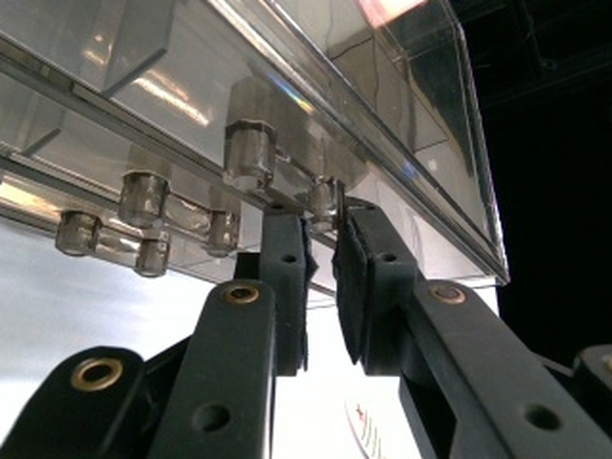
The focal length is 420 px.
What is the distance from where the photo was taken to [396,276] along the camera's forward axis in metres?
0.079

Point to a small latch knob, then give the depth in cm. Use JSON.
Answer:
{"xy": [324, 197], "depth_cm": 9.2}

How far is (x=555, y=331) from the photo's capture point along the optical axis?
1.087 m

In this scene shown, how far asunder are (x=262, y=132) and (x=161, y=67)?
0.020 meters

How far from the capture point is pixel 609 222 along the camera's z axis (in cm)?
121.1

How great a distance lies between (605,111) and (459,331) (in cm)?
177.5

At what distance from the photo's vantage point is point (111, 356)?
59 mm

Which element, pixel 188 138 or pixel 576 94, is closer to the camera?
pixel 188 138

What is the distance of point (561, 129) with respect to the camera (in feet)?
4.798

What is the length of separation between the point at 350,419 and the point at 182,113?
21.9 centimetres

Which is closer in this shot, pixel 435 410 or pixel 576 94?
pixel 435 410

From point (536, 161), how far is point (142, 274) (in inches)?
60.84

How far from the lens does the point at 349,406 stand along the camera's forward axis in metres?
0.243

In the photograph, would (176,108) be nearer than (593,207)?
Yes

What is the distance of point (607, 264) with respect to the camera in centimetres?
114.4

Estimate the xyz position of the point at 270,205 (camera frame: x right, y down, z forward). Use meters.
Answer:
(-0.008, -0.006, 0.097)

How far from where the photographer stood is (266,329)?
0.065 m

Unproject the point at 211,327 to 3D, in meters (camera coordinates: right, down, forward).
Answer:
(-0.015, 0.015, 0.064)
